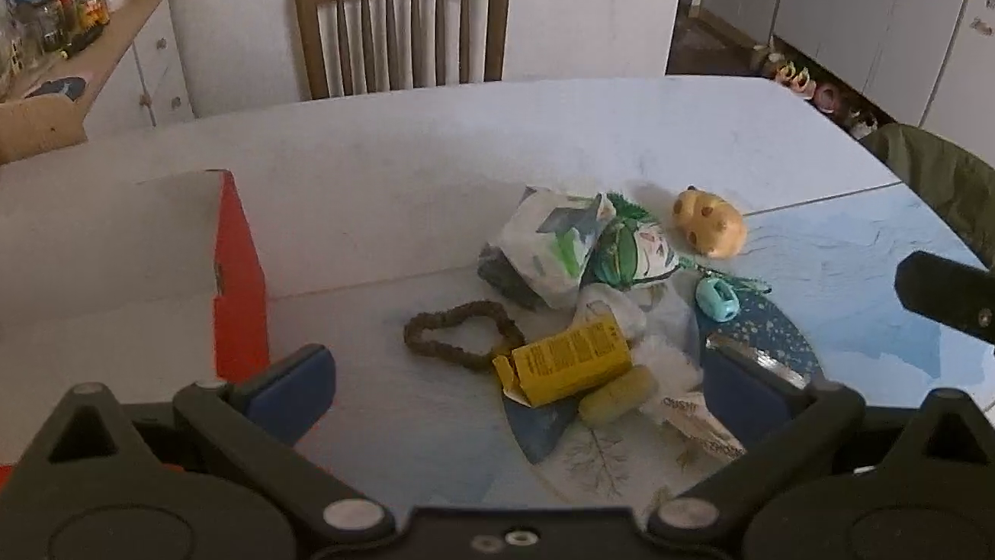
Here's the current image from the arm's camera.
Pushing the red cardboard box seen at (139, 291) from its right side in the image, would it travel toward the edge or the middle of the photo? the edge
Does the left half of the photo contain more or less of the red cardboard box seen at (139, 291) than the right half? more
